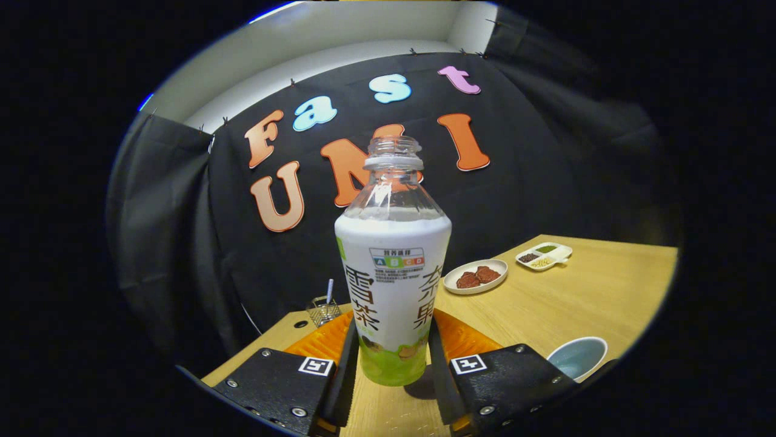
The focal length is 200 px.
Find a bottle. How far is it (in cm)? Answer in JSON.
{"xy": [391, 226], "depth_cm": 7.8}
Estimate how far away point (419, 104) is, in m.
0.694
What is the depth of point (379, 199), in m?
0.086
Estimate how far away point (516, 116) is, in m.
0.694
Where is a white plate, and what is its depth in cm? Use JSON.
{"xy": [497, 264], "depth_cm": 53.4}
